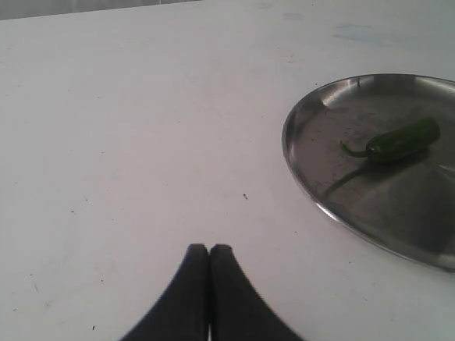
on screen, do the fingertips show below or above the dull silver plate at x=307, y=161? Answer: below
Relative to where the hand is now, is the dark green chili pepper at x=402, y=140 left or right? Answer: right
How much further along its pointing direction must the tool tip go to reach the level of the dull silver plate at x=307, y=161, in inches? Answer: roughly 8.7 in
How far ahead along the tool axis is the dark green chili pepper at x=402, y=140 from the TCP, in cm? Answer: roughly 21.5 cm
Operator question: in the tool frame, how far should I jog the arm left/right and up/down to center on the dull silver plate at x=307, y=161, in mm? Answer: 89 mm to the right / 40 mm down
